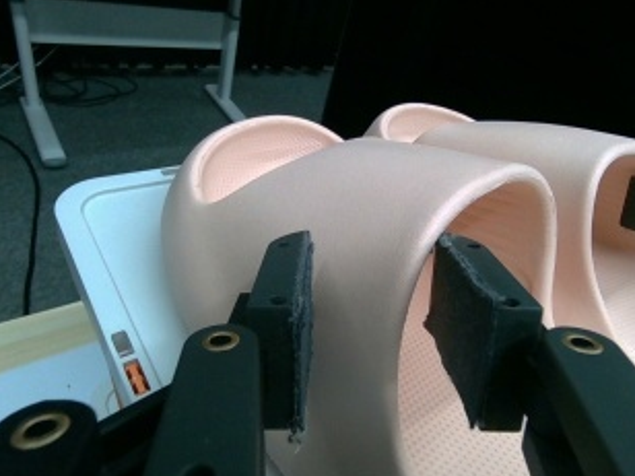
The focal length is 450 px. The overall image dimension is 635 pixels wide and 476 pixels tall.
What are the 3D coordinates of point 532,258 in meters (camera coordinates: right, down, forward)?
(0.076, 0.007, 0.154)

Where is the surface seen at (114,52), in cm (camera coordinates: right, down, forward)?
(-90.2, -82.6, 201.9)

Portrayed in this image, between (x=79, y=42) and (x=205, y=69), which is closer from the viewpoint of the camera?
(x=79, y=42)

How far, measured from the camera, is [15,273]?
1.164 meters

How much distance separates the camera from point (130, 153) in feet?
5.388

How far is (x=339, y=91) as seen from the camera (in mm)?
1574

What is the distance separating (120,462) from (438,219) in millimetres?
71

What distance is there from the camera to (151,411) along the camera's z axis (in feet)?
0.222

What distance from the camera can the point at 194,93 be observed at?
2089 mm

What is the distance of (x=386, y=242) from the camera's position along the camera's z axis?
95mm

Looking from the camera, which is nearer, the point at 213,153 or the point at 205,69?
the point at 213,153

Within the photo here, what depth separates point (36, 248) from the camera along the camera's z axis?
4.048 ft

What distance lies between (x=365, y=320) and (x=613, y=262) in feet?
0.593

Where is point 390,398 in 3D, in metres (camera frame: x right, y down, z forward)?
(0.015, 0.032, 0.088)

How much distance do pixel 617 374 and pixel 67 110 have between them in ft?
6.621

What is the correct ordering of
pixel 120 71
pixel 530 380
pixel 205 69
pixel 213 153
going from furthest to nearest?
pixel 205 69
pixel 120 71
pixel 213 153
pixel 530 380

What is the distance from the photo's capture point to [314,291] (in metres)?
0.103

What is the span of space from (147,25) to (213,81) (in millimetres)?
512

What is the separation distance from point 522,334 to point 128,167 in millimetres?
1671

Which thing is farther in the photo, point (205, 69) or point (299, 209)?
point (205, 69)

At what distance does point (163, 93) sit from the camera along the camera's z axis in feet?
6.621

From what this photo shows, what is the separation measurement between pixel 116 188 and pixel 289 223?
0.356ft

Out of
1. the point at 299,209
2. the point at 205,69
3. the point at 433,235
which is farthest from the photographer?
the point at 205,69
